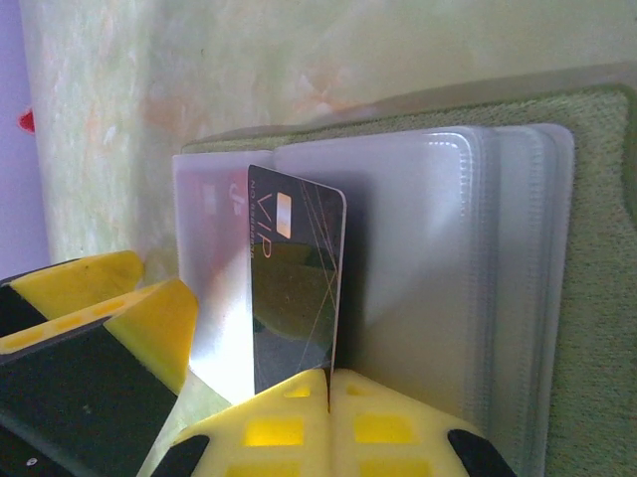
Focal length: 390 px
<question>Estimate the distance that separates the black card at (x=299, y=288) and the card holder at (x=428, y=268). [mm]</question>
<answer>39 mm.</answer>
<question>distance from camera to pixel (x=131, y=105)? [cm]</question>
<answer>21.5 cm.</answer>
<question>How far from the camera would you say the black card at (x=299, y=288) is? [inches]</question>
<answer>4.2 in.</answer>
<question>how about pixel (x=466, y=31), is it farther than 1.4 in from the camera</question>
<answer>Yep.</answer>
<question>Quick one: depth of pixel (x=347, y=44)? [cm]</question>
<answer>9.9 cm.</answer>
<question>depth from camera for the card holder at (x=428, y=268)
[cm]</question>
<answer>8.2 cm.</answer>
